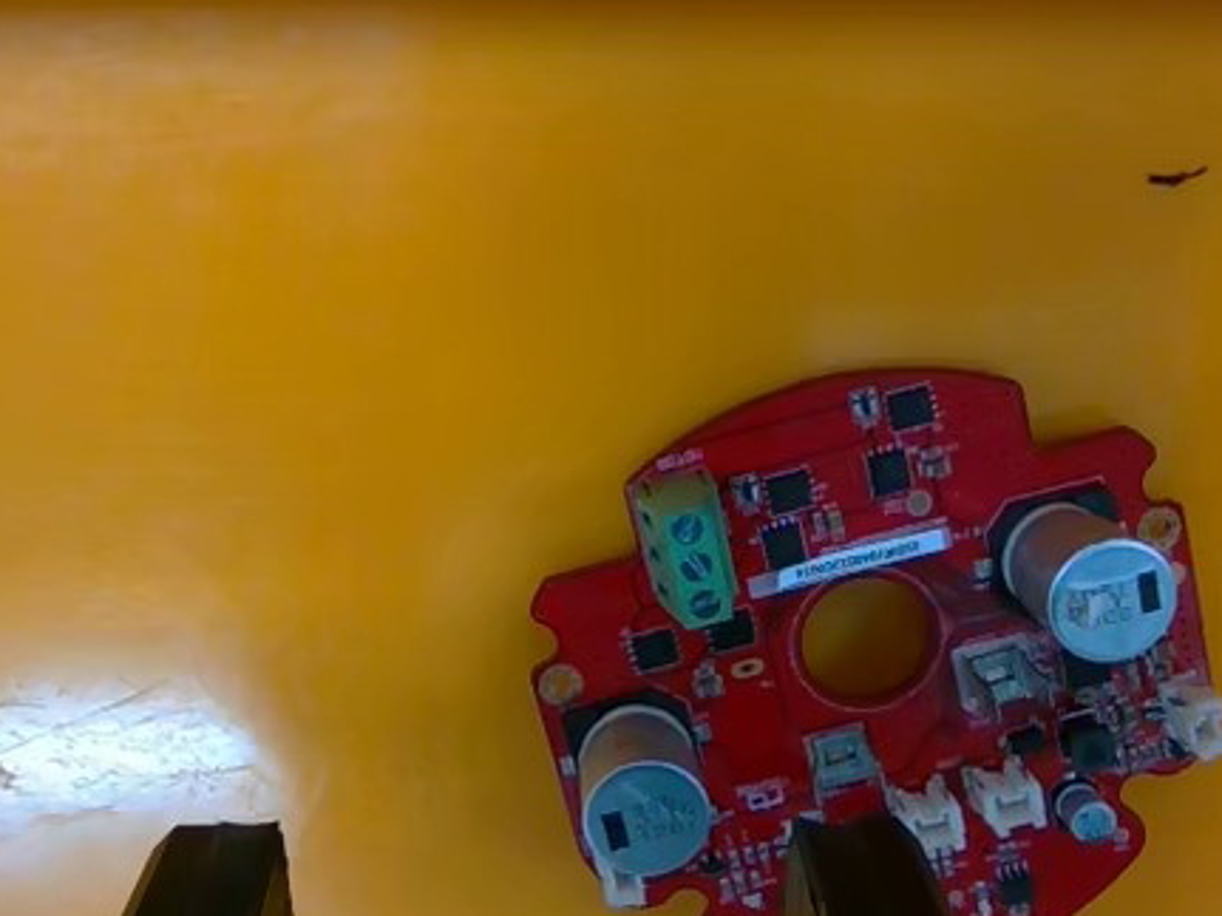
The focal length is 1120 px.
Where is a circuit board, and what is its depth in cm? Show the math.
Pixel: (985, 744)
Endpoints: (551, 743), (1198, 608)
Span in the image = sqrt((1198 - 551)^2 + (743 - 608)^2) = 661 px
Real span ≈ 9.2 cm
Depth = focal length * real span / span in the image = 1120 * 9.2 / 661 = 15.6 cm
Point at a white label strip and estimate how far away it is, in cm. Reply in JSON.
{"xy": [914, 543], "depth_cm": 14.9}
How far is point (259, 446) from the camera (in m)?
0.15
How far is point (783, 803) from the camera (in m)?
0.15
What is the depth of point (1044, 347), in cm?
14.9
